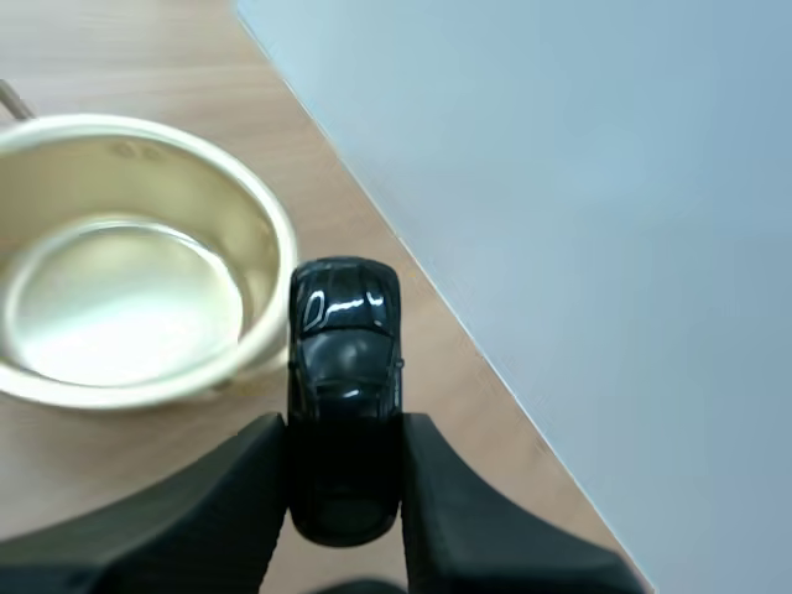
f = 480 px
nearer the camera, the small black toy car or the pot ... the small black toy car
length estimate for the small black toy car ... 6.7 cm
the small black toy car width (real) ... 2.6 cm
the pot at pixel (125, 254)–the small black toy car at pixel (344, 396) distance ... 24.4 cm
